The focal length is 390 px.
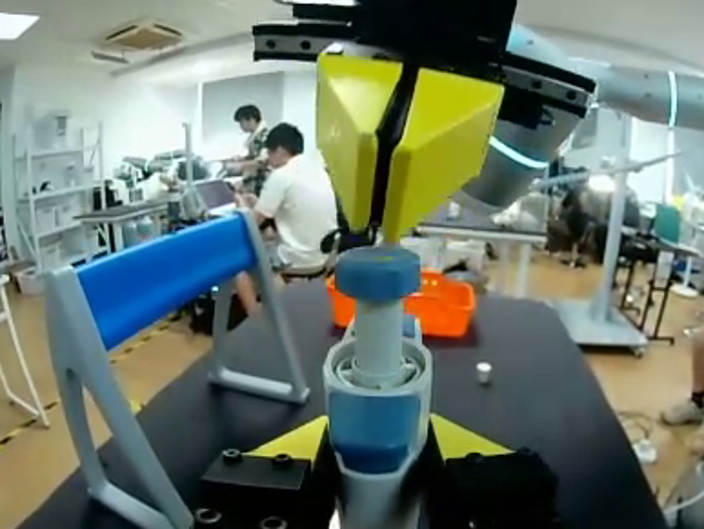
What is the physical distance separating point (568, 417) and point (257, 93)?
243.77 inches

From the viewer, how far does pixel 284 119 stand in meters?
5.582

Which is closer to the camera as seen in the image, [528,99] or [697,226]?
[528,99]

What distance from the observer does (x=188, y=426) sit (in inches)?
18.13

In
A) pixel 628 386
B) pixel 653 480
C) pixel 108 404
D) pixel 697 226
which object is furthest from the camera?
pixel 697 226

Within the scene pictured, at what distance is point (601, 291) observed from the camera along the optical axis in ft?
7.383

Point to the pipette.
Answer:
[375,368]

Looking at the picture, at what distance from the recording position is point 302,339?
726mm

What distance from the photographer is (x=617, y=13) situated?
226.0 centimetres

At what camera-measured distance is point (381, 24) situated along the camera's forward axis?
134 mm

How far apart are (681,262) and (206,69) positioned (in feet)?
22.680

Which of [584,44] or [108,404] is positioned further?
[584,44]

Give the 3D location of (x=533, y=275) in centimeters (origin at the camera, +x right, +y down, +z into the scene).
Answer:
(187.0, 10.6, 367.9)

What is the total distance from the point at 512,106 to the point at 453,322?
24.26 inches

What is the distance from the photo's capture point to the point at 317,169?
221.9 centimetres

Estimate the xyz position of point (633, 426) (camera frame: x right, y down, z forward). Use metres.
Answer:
(1.325, 0.766, 1.353)

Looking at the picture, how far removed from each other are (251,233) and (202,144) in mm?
6352

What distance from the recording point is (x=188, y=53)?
152.46 inches
